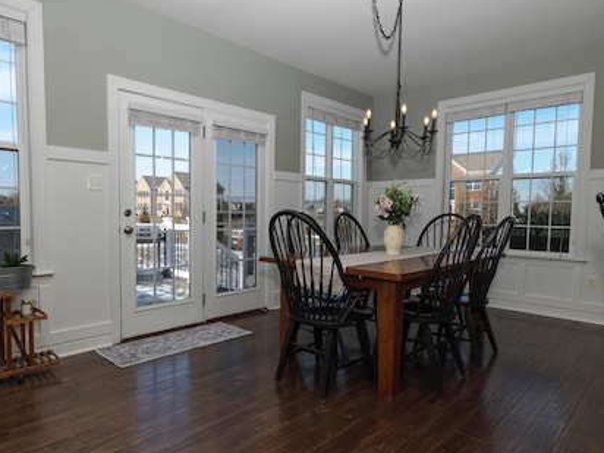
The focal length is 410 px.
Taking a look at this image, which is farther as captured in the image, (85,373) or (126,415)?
(85,373)

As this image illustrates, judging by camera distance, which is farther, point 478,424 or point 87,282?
point 87,282

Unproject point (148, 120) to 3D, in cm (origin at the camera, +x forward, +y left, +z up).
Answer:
(340, 130, 89)

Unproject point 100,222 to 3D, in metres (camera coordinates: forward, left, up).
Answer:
(3.13, 1.59, 0.03)

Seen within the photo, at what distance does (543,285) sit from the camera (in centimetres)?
458

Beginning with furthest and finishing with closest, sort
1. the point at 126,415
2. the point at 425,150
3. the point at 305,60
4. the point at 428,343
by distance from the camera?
the point at 425,150, the point at 305,60, the point at 428,343, the point at 126,415

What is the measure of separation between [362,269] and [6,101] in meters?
2.64

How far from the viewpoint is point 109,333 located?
126 inches

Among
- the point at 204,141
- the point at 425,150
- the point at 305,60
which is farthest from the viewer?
the point at 425,150

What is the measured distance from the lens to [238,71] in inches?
162

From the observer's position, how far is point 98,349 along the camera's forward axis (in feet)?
10.1

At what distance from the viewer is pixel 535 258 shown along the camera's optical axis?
4627 mm

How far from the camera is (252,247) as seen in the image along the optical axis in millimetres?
4386

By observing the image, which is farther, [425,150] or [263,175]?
[425,150]

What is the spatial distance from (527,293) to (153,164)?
163 inches

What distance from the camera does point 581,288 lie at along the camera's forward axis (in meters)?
4.35

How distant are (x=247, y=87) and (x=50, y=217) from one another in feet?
7.44

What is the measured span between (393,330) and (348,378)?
1.74 ft

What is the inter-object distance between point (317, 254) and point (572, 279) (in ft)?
8.99

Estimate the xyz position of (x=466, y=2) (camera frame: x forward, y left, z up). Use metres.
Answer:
(3.33, -1.28, 1.75)

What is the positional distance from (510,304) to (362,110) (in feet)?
10.1

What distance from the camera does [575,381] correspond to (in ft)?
9.06

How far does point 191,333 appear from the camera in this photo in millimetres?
3555
